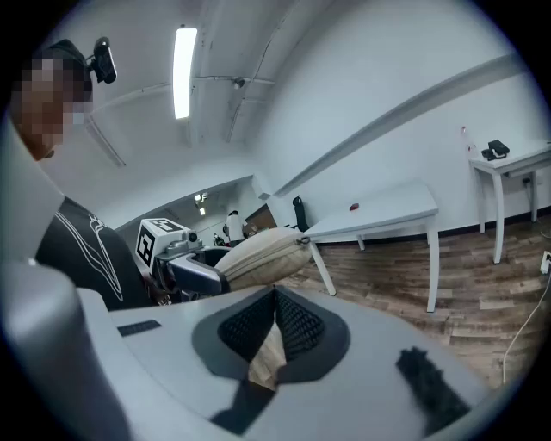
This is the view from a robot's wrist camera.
Operator: For the spot at (275,127) and the pouch at (259,254), whose distance to the camera is larger?
Robot: The spot at (275,127), it's more distant.
Operator: Let me know whether the spot at (243,170) is farther from the camera than 17 ft.
Robot: No
Operator: If you measured from the camera, would the spot at (275,208) or the spot at (322,217) be closer?
Robot: The spot at (322,217) is nearer the lens.
Operator: Compare the depth of the spot at (351,162) and the spot at (220,123); which is closer to the camera?
Robot: The spot at (351,162) is the nearer one.
Operator: What distance is the spot at (321,144) from the camera at? Roughly is fine.
Robot: That's 5 ft.
Operator: Judging from the image, how far is the spot at (351,162) from the pouch at (259,254)? Roughly is fine.
Robot: It's about 5 ft.
